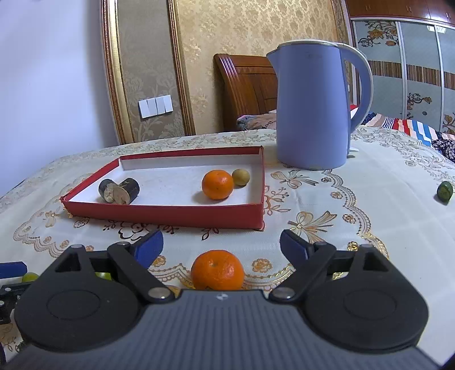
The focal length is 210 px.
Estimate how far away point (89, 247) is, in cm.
23.2
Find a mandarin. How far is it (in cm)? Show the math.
Location: (217, 270)
Opposite edges: (190, 270), (244, 270)
Size in the image = 244 − 190 = 54 px
Actual size ≈ 4.4 cm
Depth = focal length × actual size ÷ size in the image = 210 × 4.4 ÷ 54 = 17.1 cm
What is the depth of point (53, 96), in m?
0.74
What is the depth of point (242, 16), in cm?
118.3
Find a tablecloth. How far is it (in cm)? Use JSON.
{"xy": [369, 199], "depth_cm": 25.0}
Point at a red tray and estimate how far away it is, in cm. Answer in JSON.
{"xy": [170, 218], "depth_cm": 25.1}
